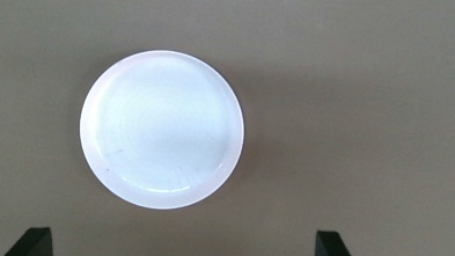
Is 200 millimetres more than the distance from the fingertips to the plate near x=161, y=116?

No

